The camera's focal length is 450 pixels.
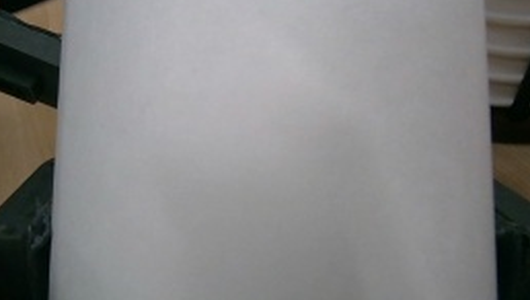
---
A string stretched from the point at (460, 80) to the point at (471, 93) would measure 0.3 cm.
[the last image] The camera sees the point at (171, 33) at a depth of 5.6 cm.
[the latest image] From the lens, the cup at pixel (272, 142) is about 5.5 cm away.
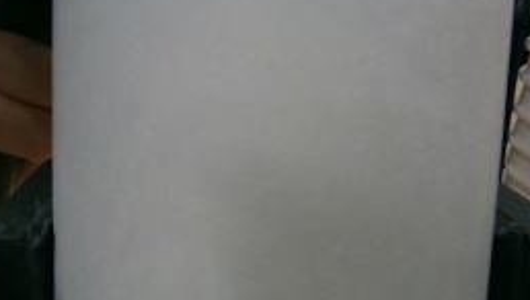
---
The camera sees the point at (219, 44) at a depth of 5.3 cm.
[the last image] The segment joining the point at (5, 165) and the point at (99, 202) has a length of 7.6 cm.
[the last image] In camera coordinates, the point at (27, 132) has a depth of 11.1 cm.
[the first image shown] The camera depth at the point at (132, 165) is 5.6 cm.
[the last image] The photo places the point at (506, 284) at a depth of 7.3 cm.
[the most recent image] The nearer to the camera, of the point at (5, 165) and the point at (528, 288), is the point at (528, 288).
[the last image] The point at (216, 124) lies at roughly 5.3 cm from the camera.
